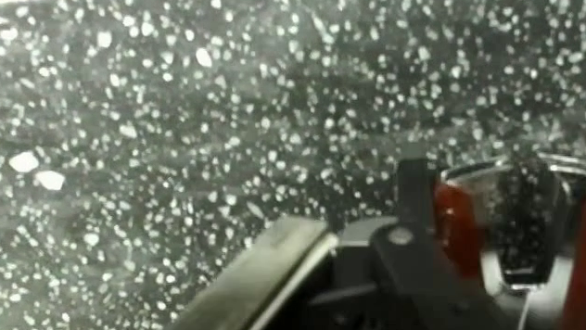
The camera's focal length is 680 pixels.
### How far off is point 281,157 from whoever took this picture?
168 millimeters.

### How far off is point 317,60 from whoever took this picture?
157 millimeters.

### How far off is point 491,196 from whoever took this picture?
164 millimeters.

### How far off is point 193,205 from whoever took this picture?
175 millimeters.

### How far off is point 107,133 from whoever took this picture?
170 millimeters.

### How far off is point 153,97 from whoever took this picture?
165 millimeters.

